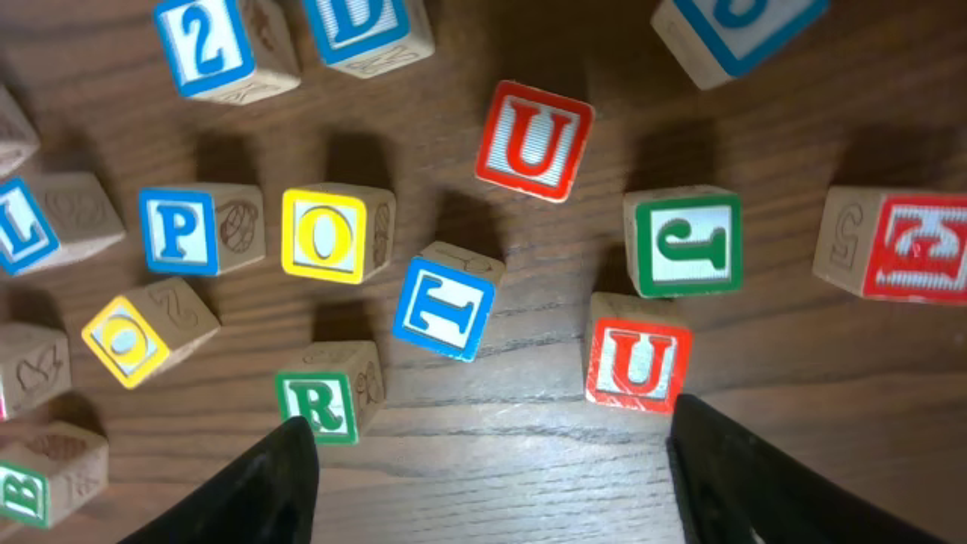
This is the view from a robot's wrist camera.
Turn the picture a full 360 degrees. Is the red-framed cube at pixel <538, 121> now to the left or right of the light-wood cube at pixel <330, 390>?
Right.

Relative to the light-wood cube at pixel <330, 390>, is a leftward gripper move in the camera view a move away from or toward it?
Toward.

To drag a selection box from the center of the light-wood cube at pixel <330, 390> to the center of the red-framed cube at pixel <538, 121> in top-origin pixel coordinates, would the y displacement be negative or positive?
Negative.

